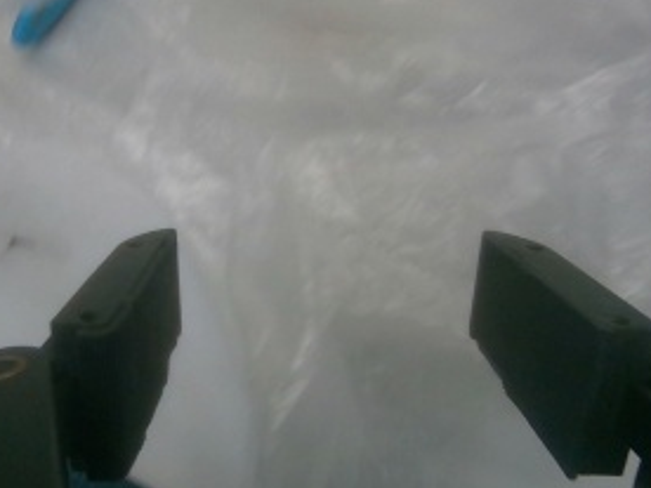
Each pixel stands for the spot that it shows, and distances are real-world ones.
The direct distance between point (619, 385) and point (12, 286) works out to 17.4 cm.
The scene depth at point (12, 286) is 16.7 cm.
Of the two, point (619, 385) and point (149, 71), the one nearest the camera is point (619, 385).
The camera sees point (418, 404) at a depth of 15.2 cm.
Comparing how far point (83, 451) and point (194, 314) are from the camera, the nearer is point (83, 451).
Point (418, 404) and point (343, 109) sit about 9.7 cm from each other.
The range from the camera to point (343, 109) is 17.5 cm.
